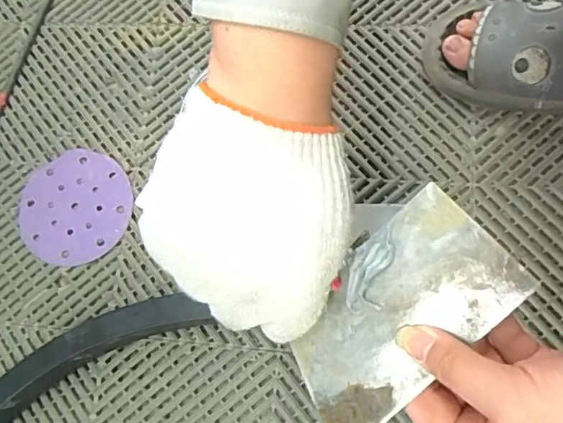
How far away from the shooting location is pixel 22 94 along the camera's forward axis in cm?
67.0

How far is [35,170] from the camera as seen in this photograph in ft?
2.100

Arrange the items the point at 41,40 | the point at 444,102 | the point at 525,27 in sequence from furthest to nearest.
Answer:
the point at 41,40, the point at 444,102, the point at 525,27

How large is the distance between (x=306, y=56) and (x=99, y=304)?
45.9 cm

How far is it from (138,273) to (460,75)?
1.411 feet

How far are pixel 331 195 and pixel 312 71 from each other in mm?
58

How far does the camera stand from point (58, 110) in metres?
0.667

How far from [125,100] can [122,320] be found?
28.3 centimetres

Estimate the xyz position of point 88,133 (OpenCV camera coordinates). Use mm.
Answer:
(-243, -97, 655)

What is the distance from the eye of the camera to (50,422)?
0.563 meters

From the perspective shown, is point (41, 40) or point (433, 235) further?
point (41, 40)

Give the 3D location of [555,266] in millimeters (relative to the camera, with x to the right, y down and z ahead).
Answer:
(284, 57, 541)

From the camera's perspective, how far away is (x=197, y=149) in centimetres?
24.1

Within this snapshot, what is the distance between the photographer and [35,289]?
1.981ft

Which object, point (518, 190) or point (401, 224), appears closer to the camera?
point (401, 224)

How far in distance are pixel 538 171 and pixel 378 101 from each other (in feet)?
0.634

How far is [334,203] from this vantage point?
9.76 inches

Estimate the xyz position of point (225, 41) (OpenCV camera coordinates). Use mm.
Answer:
(-25, -77, 236)

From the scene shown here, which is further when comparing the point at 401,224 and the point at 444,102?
the point at 444,102

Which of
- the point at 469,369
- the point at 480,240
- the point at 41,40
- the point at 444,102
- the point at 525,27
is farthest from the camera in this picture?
the point at 41,40

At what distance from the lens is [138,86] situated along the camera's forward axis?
665 mm

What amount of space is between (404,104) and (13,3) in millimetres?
540

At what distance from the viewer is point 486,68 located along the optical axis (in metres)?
0.553
